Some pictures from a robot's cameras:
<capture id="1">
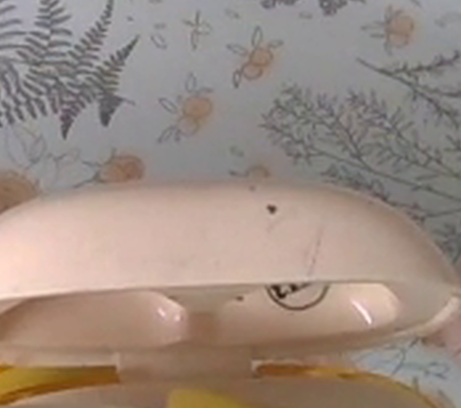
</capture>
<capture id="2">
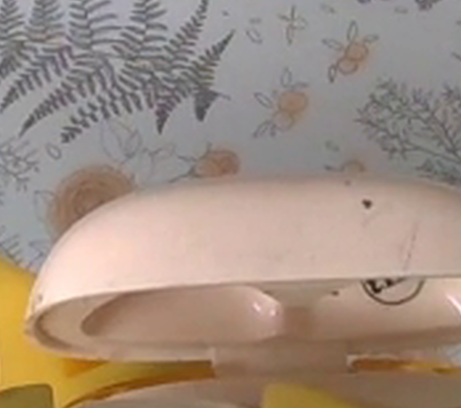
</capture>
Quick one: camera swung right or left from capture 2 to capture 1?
right
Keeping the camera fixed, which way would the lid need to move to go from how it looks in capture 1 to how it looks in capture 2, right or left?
right
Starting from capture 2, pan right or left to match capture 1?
right
